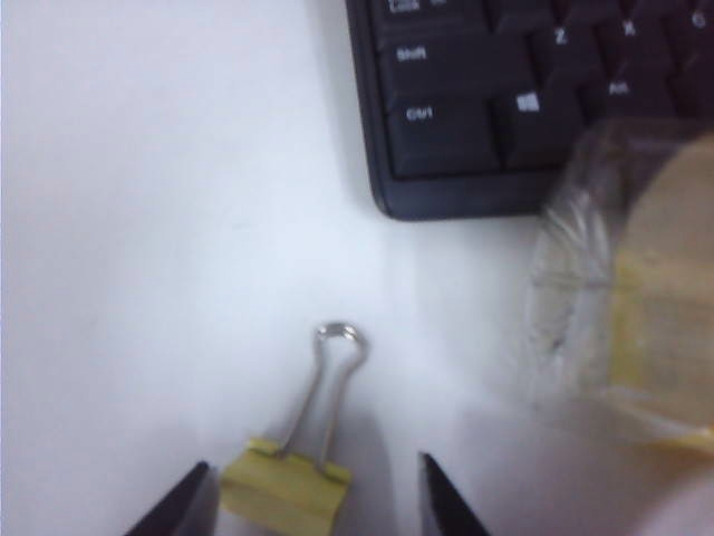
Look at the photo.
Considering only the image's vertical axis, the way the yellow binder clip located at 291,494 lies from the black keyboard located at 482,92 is down.
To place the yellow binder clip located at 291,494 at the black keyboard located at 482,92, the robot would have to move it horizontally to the right in the image.
